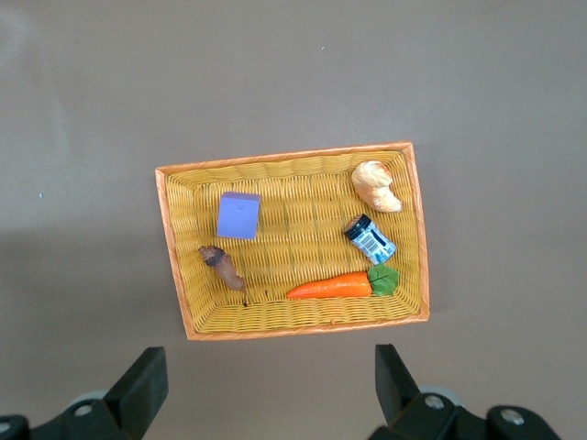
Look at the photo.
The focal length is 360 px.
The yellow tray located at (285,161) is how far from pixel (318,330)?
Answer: The segment joining pixel (318,330) and the yellow tray located at (285,161) has a length of 0.271 metres.
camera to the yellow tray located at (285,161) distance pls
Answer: The estimated depth of the yellow tray located at (285,161) from the camera is 0.543 metres.
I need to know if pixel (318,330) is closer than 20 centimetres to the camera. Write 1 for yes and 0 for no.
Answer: 0
